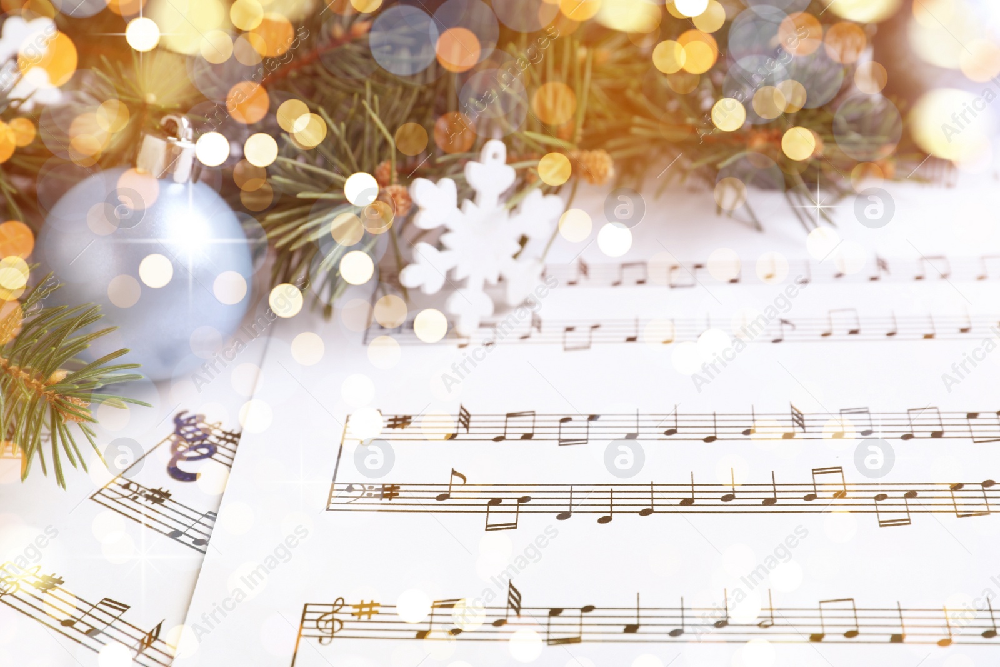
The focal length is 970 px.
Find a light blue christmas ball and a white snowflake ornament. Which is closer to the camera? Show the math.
Light blue christmas ball: at (150, 264), depth ≈ 25.5 cm
White snowflake ornament: at (479, 238), depth ≈ 29.2 cm
Compare the depths: 25.5 < 29.2
Answer: light blue christmas ball
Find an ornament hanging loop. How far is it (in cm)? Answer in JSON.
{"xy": [169, 152], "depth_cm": 25.9}
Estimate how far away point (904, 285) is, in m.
0.310
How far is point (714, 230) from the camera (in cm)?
33.8
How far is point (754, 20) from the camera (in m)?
0.309
